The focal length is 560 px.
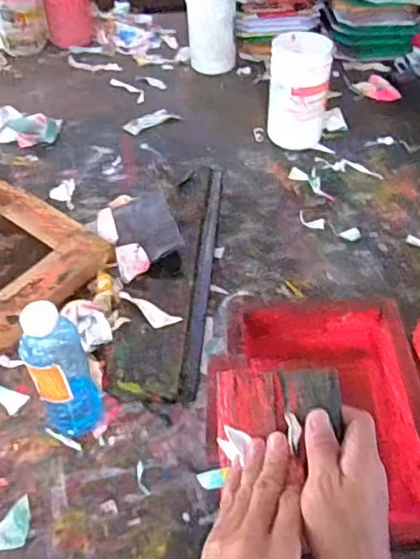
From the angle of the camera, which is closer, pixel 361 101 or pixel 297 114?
pixel 297 114

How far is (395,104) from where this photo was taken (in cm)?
105.5

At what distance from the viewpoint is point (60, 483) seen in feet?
1.996

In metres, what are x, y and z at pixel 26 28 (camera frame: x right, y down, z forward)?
(-0.388, -0.530, 1.154)

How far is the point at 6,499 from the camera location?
0.596 metres

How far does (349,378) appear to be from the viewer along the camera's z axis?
2.227ft

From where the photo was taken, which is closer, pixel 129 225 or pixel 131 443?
pixel 131 443

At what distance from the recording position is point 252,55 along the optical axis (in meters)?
1.178

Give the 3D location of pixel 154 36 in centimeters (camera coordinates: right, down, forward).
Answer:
(-12.6, -55.1, 123.3)

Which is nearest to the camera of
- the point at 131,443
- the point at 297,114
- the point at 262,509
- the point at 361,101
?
the point at 262,509

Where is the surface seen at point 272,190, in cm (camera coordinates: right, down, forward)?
(10.1, -14.5, 89.8)

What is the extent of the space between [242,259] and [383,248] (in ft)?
0.679

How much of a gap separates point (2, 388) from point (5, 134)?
0.515 m

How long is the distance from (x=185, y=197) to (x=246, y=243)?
0.399ft

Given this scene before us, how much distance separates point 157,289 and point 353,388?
0.270 meters

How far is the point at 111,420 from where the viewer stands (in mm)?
653

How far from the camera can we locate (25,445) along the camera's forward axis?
63.6cm

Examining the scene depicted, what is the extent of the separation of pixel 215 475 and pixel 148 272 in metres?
0.329

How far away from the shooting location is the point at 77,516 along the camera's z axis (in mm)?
589

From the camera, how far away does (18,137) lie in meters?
0.989

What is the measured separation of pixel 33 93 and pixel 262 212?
561mm

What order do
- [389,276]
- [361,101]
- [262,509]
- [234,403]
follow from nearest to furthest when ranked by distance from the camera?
[262,509] → [234,403] → [389,276] → [361,101]

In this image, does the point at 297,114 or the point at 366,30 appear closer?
the point at 297,114
